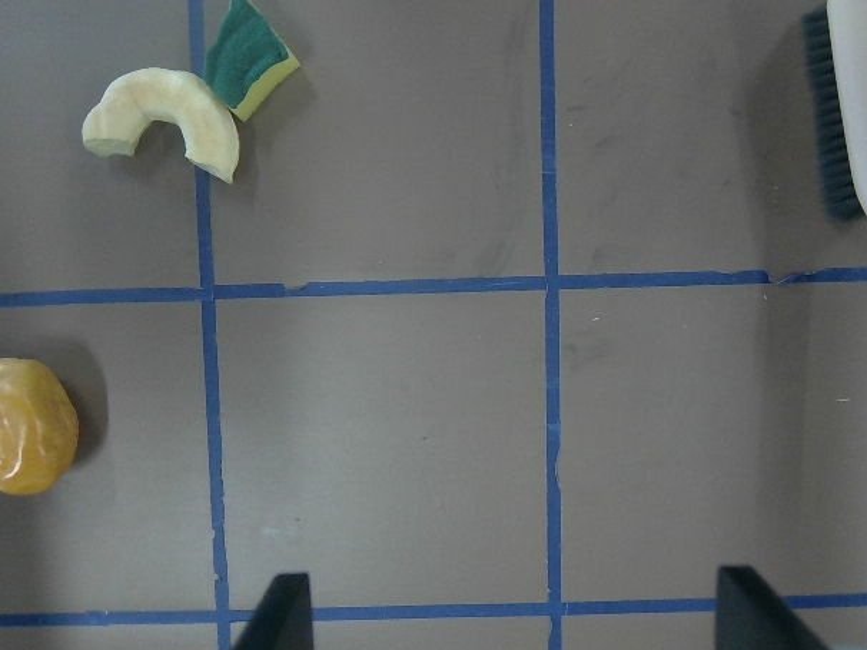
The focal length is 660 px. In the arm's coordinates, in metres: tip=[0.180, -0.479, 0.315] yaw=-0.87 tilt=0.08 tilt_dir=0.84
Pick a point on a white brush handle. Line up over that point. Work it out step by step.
White brush handle: pixel (863, 25)
Where the gripper would land: (484, 418)
Error right in the picture: about 0.238 m
Error up in the picture: about 0.247 m
Picture right, in the arm's axes = (cos(yaw), sin(yaw)) = (cos(-0.87), sin(-0.87)) = (0.645, -0.764)
Picture up, in the arm's axes = (-sin(yaw), cos(yaw)) = (0.764, 0.645)
Move = error right * picture right + error up * picture up = 0.238 * (0.645, -0.764) + 0.247 * (0.764, 0.645) = (0.342, -0.023) m
Goal = tip + move = (0.180, -0.479) + (0.342, -0.023) = (0.522, -0.502) m
Length of the move = sqrt(0.342^2 + (-0.023)^2) = 0.343 m
Lined up to begin with (within 0.02 m)? 0.343 >= 0.02, so no
